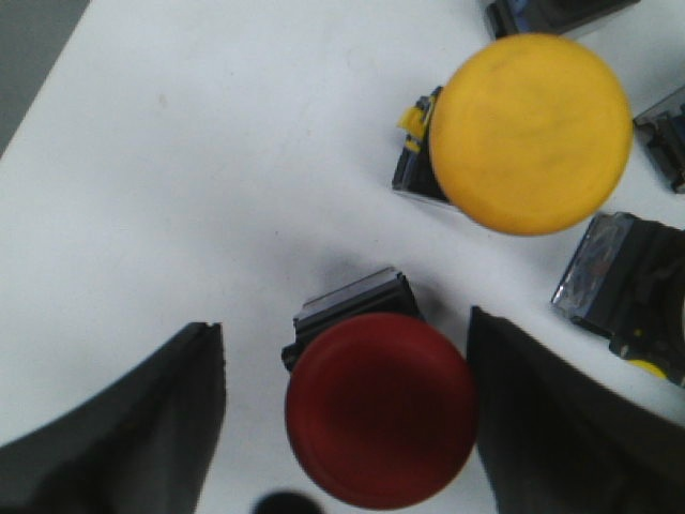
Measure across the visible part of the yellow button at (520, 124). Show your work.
Actual size ~ 3.8 cm
Edges: (479, 223), (558, 37)
Apparent size = sqrt((558 - 479)**2 + (223 - 37)**2) = 202 px
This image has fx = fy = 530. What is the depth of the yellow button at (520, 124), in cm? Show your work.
Distance from the camera = focal length * actual size / apparent size = 530 * 3.8 / 202 = 10.0 cm
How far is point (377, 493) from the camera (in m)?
0.104
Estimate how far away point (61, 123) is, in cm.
17.6
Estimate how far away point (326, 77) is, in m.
0.176
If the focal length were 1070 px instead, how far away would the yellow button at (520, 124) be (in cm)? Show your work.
Distance from the camera = focal length * actual size / apparent size = 1070 * 3.8 / 202 = 20.1 cm
